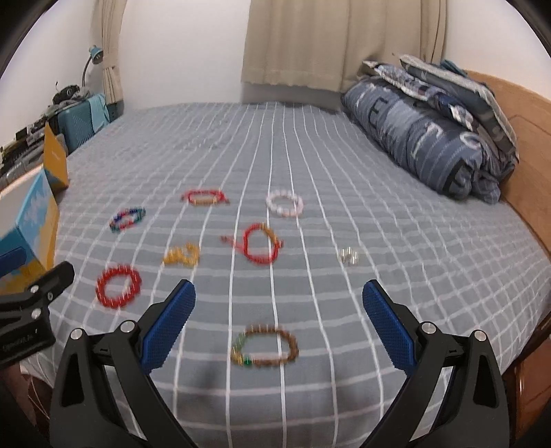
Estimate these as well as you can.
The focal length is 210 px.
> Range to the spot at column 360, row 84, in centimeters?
Maybe 91.5 cm.
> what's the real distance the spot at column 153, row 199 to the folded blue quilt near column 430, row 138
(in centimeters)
roughly 76.1 cm
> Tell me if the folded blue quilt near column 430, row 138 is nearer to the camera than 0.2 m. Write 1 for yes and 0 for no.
0
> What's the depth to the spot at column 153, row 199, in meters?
It's roughly 0.372 m from the lens.
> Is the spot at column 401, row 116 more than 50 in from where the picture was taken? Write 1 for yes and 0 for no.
0
